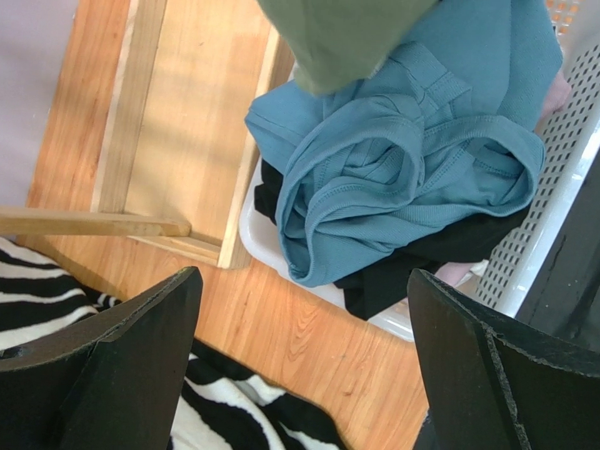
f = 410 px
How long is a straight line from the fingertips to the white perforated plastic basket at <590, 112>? 0.299 meters
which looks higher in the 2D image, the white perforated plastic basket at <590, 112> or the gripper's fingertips the white perforated plastic basket at <590, 112>
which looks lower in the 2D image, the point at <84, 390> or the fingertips the point at <84, 390>
